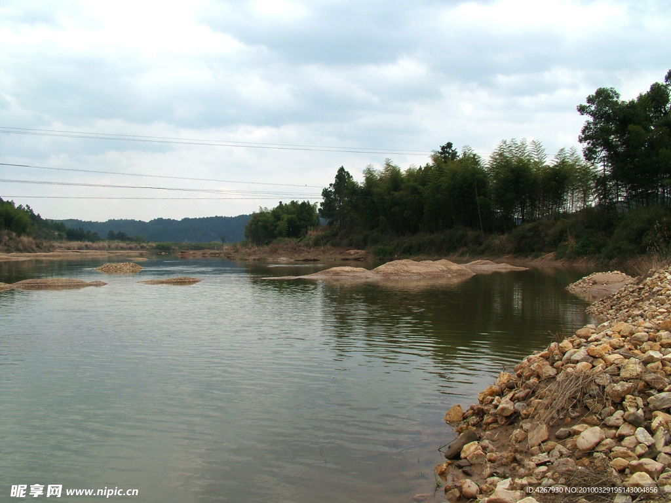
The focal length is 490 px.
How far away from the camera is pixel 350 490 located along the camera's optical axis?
14.8 feet

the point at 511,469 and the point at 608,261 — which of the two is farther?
the point at 608,261

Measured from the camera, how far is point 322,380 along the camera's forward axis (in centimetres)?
788

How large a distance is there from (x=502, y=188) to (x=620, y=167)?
10850mm

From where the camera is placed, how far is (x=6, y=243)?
71.6 meters

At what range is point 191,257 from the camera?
3137 inches

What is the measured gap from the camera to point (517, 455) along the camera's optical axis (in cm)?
445

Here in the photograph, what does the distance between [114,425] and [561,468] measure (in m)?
5.02

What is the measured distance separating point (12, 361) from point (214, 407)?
206 inches

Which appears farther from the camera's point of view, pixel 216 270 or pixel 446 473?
pixel 216 270

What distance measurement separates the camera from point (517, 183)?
43.9m

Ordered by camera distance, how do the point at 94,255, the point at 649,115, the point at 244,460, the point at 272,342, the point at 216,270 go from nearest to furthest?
the point at 244,460, the point at 272,342, the point at 649,115, the point at 216,270, the point at 94,255

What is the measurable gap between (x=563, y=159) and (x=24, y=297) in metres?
41.2

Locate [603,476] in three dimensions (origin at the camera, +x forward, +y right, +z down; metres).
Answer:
(3.64, 1.97, 1.66)

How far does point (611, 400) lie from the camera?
14.8 ft

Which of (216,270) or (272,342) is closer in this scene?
(272,342)

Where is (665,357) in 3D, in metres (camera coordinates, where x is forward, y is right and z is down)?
(4.78, 3.19, 1.03)

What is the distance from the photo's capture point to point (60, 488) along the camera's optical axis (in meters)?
4.65

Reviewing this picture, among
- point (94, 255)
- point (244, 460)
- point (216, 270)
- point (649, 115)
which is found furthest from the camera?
point (94, 255)

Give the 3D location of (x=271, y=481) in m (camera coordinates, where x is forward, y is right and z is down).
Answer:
(4.71, -0.61, 2.18)

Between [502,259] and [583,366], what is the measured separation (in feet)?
136

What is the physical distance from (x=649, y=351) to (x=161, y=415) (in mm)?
5739

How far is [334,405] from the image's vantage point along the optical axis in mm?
6691
